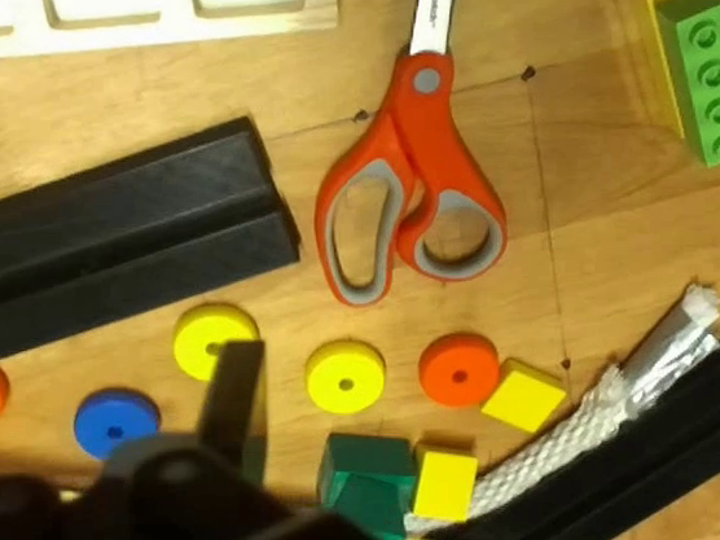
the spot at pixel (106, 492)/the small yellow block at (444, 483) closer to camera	The spot at pixel (106, 492).
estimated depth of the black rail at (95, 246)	38.2 cm.
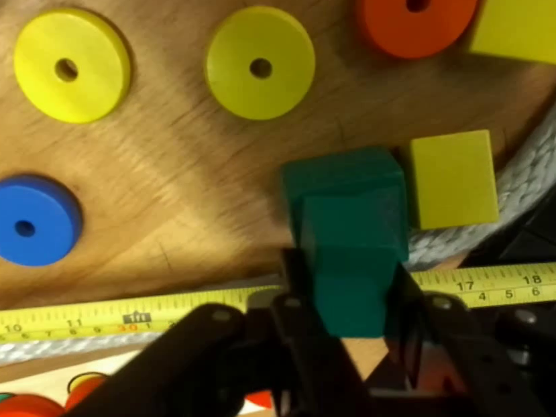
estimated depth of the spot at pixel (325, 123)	18.5 cm.
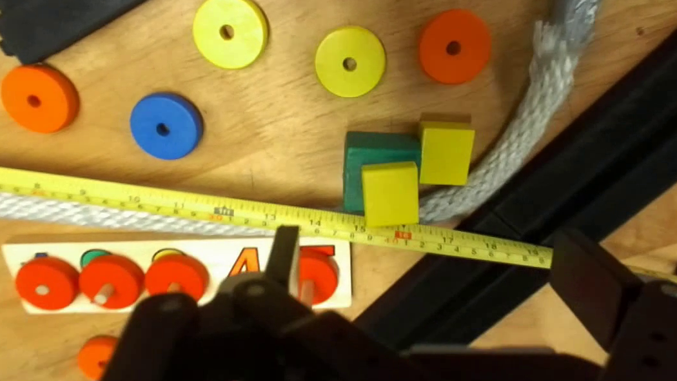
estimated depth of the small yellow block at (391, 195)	24.2 cm.
